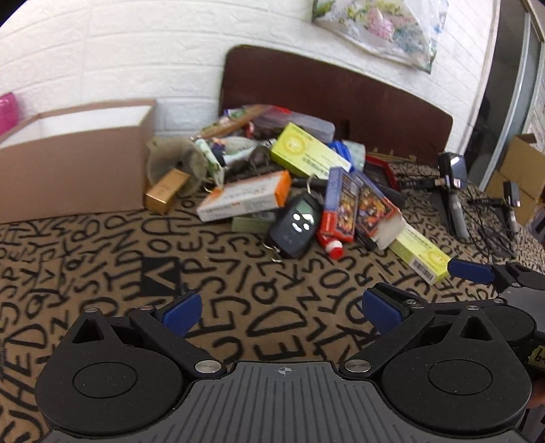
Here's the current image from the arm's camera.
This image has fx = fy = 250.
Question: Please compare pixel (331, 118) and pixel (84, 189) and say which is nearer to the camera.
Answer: pixel (84, 189)

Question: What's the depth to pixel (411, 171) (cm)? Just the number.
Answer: 69.6

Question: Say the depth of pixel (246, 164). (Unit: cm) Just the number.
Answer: 35.4

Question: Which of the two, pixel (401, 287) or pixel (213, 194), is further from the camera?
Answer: pixel (213, 194)

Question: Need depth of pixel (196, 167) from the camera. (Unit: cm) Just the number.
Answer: 37.2

